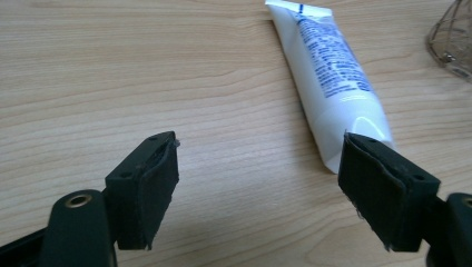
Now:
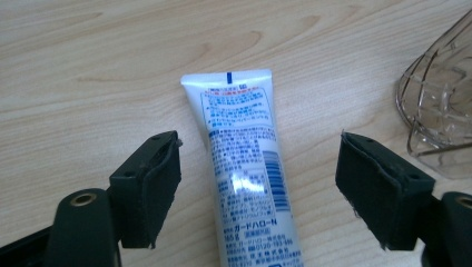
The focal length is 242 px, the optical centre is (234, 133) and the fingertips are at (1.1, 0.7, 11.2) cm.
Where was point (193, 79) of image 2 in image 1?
[276, 2]
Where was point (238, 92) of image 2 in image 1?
[310, 20]
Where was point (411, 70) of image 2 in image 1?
[439, 20]
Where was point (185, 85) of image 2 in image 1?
[269, 4]
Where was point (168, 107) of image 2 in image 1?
[250, 24]
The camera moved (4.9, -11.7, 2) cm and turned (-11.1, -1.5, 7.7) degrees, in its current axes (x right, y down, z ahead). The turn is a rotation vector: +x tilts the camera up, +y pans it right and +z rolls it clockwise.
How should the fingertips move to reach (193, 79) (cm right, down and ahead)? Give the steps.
In image 1: (276, 2)
Lens distortion: small
With the camera's turn undone = (276, 2) rotated by (11.1, 1.5, -7.7) degrees = (265, -73)
Parallax in y = -73 - 79 = -152 px
Pixels from centre = -73 - 133 = -206 px
Depth = (focal length · move down - pixels from centre · move ahead) / parallax = (242 · (-11.7) - (-206) · 2) / (-152) = (-2831.4 - (-412)) / (-152) = -2419.4 / (-152) = 15.9 cm
Right of the camera = (x - centre x) · depth / focal length = (193 - 234) · 15.9 / 242 = -2.7 cm
Down from the camera = (y - centre y) · depth / focal length = (79 - 133) · 15.9 / 242 = -3.5 cm
From the fingertips = (right, down, depth) - fingertips = (-2.7, -3.5, 15.9) - (1.1, 0.7, 11.2) = (-3.8, -4.2, 4.7) cm
Between the fingers? no
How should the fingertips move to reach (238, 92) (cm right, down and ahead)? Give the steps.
In image 1: (310, 20)
Lens distortion: small
With the camera's turn undone = (310, 20) rotated by (11.1, 1.5, -7.7) degrees = (306, -56)
Parallax in y = -56 - 92 = -148 px
Pixels from centre = -56 - 133 = -189 px
Depth = (focal length · move down - pixels from centre · move ahead) / parallax = (242 · (-11.7) - (-189) · 2) / (-148) = (-2831.4 - (-378)) / (-148) = -2453.4 / (-148) = 16.6 cm
Right of the camera = (x - centre x) · depth / focal length = (238 - 234) · 16.6 / 242 = 0.3 cm
Down from the camera = (y - centre y) · depth / focal length = (92 - 133) · 16.6 / 242 = -2.8 cm
From the fingertips = (right, down, depth) - fingertips = (0.3, -2.8, 16.6) - (1.1, 0.7, 11.2) = (-0.8, -3.5, 5.4) cm
Between the fingers? no
